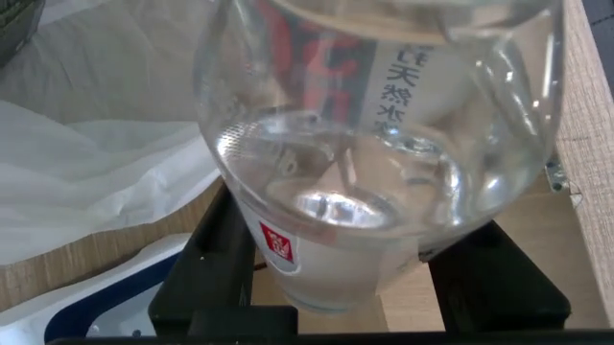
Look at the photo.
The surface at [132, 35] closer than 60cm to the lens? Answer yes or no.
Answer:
yes
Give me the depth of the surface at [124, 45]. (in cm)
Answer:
24.0cm
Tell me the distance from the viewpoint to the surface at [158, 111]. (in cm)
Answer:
25.0cm
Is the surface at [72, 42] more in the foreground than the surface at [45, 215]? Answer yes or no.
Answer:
no
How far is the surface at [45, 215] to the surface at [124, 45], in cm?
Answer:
16.6cm
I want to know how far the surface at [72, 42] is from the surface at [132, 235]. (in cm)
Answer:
14.0cm
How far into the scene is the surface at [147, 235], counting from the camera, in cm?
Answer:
22.3cm
